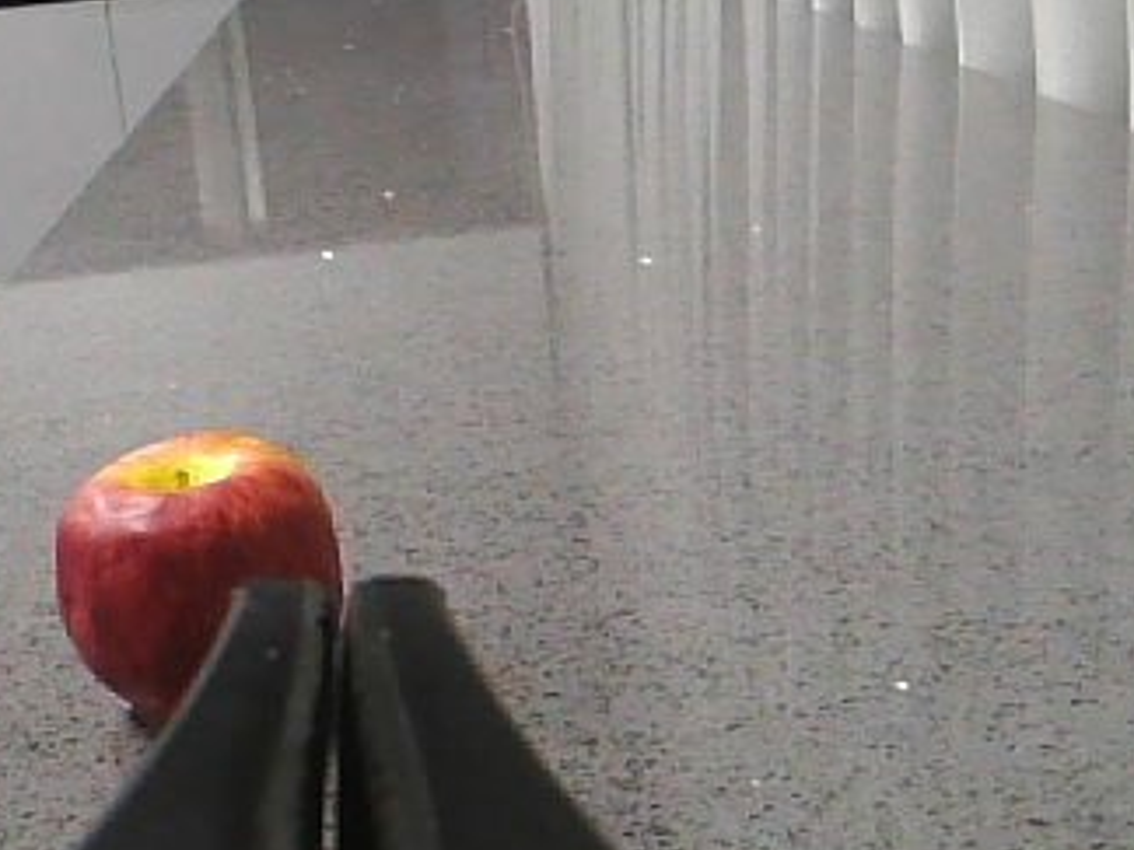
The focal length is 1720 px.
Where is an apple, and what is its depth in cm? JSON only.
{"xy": [180, 561], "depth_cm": 40.5}
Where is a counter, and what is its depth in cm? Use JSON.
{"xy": [799, 540], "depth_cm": 50.3}
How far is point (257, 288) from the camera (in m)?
0.87
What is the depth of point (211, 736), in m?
0.10
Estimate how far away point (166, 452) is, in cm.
44.6
